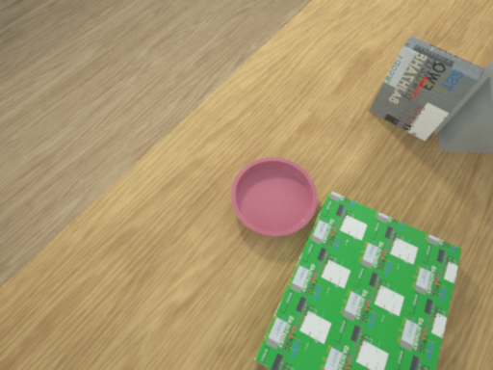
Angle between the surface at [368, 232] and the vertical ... 90 degrees
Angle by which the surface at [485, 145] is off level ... 90 degrees
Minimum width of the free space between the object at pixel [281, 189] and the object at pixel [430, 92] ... 0.13 m
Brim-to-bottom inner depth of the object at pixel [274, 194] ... 0.01 m
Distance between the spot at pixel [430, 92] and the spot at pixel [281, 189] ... 0.19 m
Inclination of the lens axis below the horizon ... 64 degrees
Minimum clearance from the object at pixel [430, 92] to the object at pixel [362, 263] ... 0.13 m
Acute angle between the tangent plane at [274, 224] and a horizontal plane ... 0 degrees
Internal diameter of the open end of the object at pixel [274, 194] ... 0.08 m
